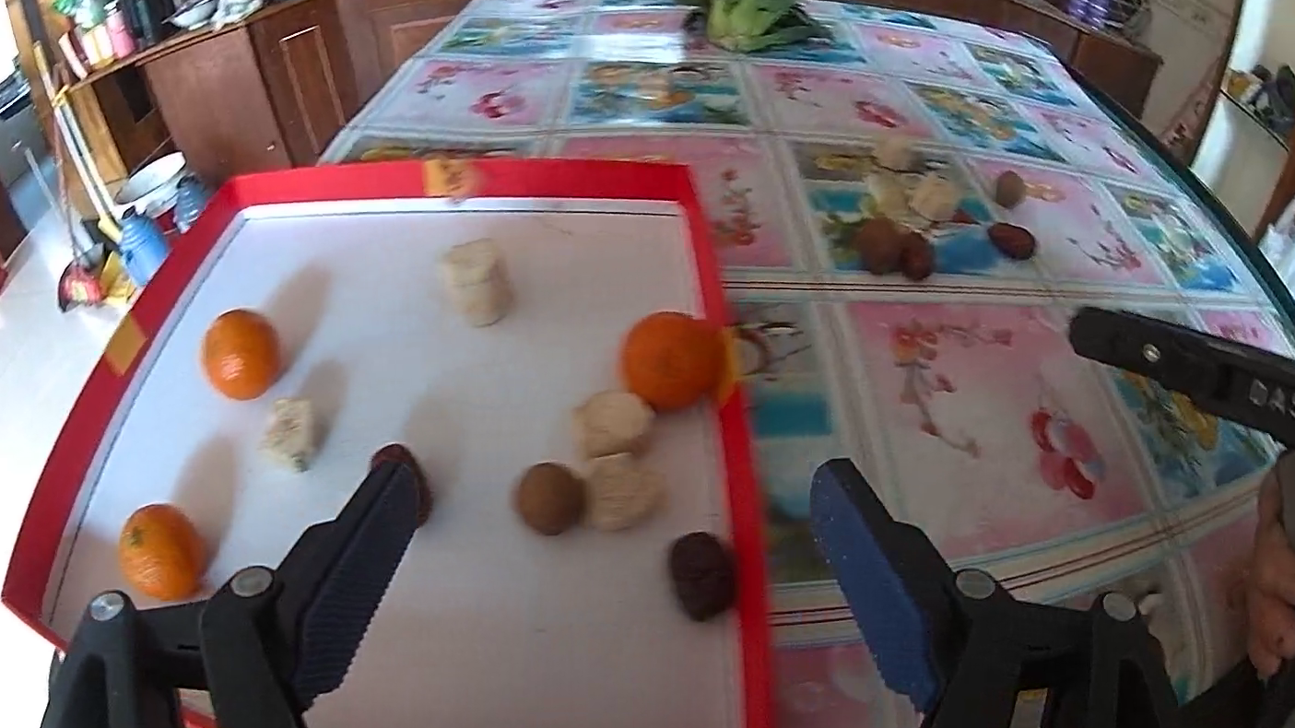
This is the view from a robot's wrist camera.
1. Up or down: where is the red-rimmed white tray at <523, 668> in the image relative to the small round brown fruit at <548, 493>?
down
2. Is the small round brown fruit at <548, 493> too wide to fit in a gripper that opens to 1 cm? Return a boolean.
true
